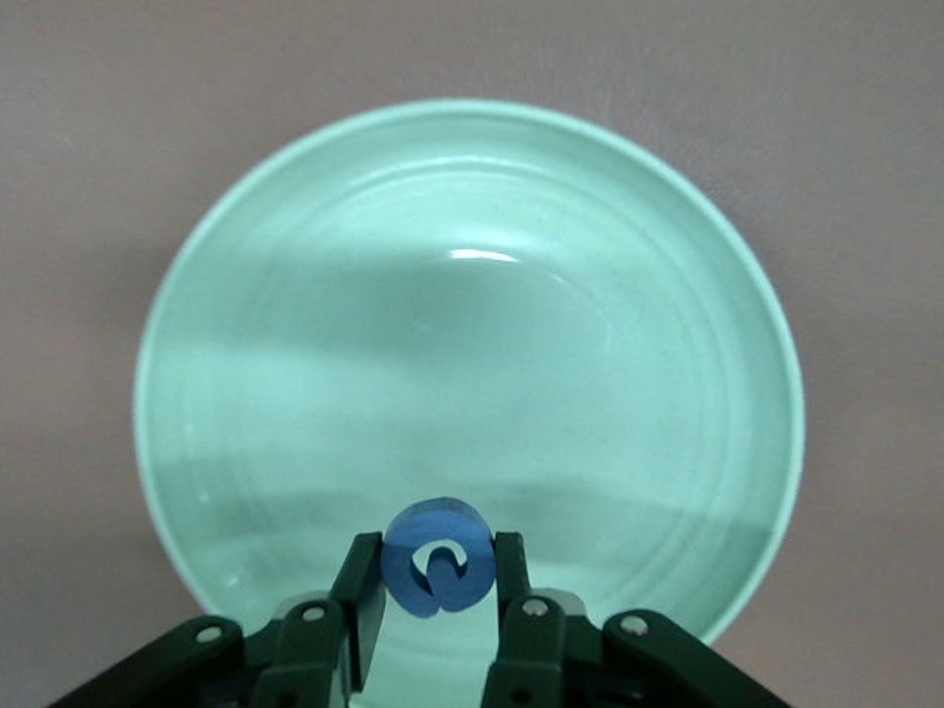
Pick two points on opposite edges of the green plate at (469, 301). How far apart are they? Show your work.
Actual span ~ 19.2 cm
Edges: (139, 361), (799, 374)
Span in pixels = sqrt((799 - 139)**2 + (374 - 361)**2) = 660 px
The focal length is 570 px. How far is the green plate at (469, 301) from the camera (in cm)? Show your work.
Distance from the camera = focal length * actual span / span in pixels = 570 * 19.2 / 660 = 16.6 cm
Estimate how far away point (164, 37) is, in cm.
17.2
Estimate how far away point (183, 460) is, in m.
0.18
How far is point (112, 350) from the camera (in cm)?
19.4
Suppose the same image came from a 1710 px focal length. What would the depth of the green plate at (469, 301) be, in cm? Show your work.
Distance from the camera = focal length * actual span / span in pixels = 1710 * 19.2 / 660 = 49.7 cm
